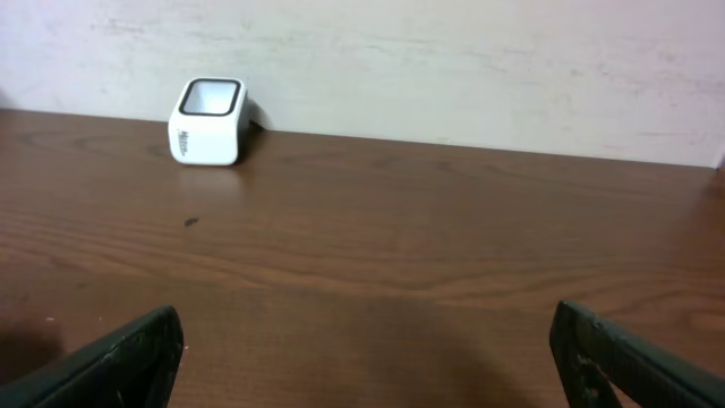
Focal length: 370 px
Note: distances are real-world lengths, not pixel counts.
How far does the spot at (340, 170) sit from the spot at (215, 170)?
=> about 164mm
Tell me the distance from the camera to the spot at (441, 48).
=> about 523mm
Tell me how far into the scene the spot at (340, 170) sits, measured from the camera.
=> about 503mm
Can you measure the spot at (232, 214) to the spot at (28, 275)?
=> about 177mm
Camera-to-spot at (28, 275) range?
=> about 310mm
